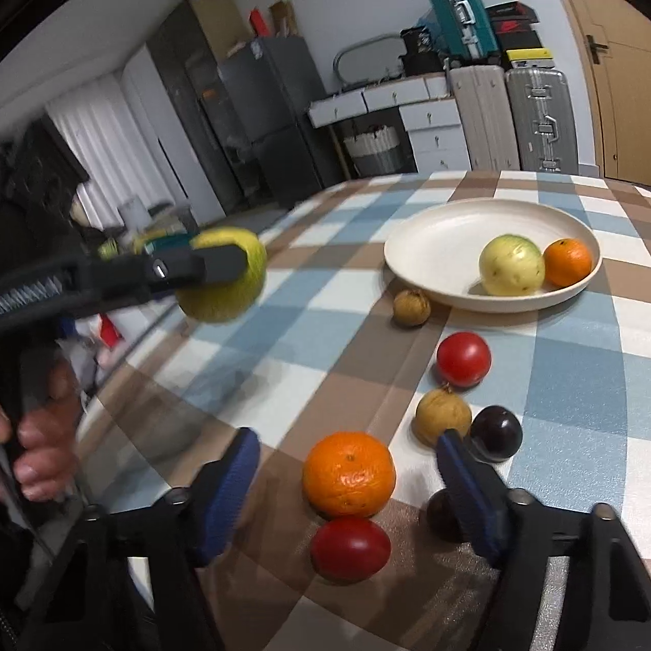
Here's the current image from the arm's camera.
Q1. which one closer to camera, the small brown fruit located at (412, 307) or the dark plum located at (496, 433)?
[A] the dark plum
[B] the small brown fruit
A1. A

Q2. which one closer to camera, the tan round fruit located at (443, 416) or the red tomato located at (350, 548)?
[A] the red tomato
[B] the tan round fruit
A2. A

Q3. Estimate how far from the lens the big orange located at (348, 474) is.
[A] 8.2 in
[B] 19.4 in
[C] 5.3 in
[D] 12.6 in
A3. C

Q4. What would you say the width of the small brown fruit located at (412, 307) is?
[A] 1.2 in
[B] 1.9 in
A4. A

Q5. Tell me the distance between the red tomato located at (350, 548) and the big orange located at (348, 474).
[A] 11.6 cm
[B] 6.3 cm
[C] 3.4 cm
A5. C

